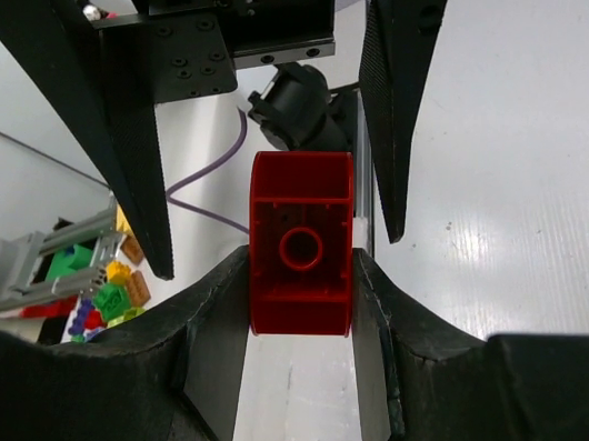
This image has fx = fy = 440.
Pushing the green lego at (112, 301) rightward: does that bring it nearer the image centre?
Yes
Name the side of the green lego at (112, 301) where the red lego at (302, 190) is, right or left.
Right
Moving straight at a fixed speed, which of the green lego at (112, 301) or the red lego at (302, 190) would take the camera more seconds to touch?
The green lego
